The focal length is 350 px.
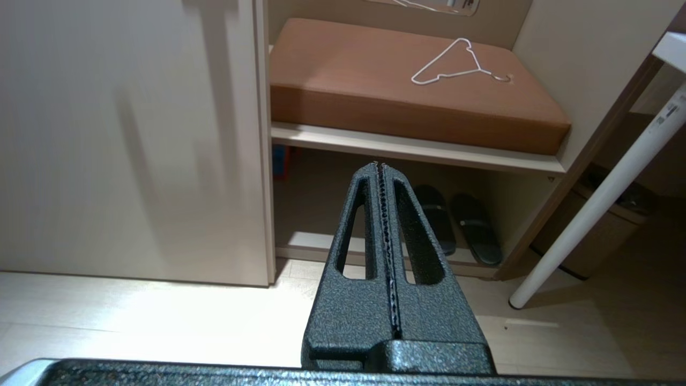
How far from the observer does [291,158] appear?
125.9 centimetres

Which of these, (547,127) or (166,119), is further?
(547,127)

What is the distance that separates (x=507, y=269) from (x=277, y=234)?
685 mm

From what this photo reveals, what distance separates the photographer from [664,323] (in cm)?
101.9

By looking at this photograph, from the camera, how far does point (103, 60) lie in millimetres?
534

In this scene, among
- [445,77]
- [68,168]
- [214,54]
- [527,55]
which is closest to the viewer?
[214,54]

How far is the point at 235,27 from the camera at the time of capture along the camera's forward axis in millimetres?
506

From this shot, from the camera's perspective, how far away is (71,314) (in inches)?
32.89

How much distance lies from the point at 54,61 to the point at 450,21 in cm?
97.6

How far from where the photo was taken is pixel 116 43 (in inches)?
20.39

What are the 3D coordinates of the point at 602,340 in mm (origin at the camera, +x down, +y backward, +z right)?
(409, -955, 725)

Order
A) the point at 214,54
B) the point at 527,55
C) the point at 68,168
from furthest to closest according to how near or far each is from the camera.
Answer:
the point at 527,55, the point at 68,168, the point at 214,54

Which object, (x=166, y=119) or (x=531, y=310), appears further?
(x=531, y=310)

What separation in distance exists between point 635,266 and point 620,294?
16.6cm

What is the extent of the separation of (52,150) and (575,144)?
1054 millimetres

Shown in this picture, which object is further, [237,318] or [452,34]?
[452,34]

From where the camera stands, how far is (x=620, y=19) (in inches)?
25.97

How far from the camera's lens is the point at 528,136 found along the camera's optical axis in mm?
778

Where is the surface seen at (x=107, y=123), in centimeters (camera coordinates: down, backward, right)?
(-12.5, -60.7, -41.7)

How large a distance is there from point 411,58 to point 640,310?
1.026 m

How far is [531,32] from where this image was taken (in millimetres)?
959

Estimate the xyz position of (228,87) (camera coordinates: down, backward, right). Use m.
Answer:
(-0.176, -0.567, -0.190)

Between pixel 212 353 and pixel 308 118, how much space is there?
1.945ft
